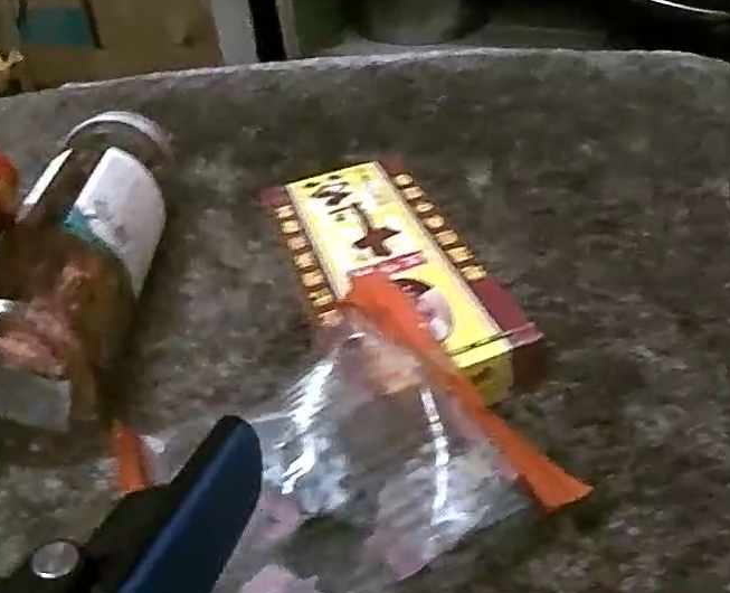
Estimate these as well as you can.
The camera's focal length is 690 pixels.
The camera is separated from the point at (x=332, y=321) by 0.206 m.
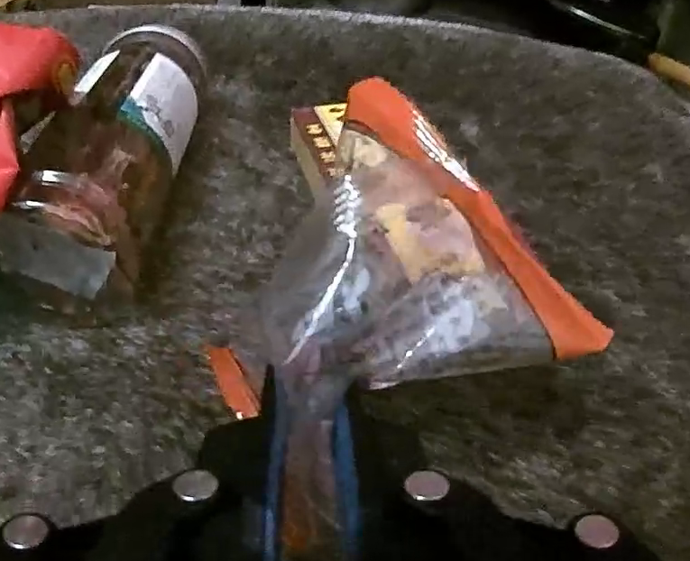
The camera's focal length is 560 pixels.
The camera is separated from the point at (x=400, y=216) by 0.119 m.
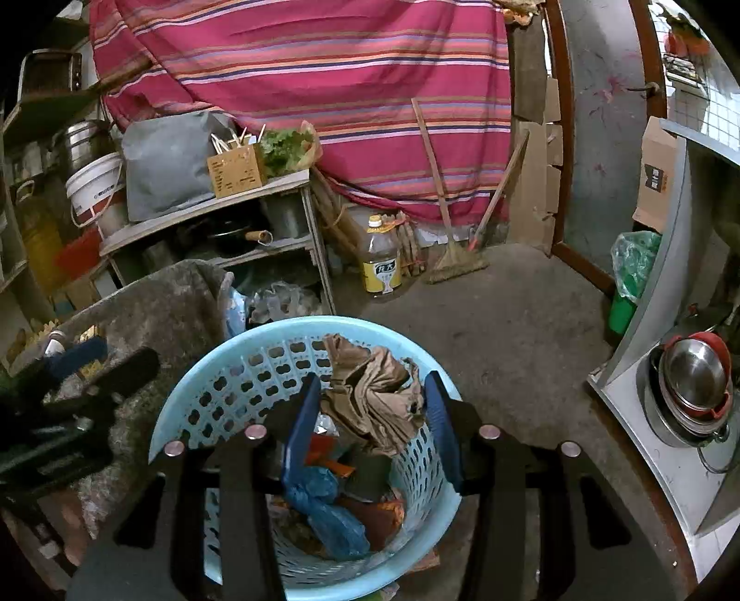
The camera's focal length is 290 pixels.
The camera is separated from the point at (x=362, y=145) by 1.053 m.
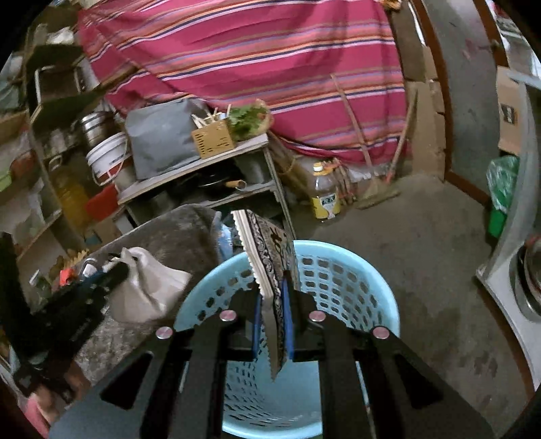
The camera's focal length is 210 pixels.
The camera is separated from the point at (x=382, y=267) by 0.777 m.
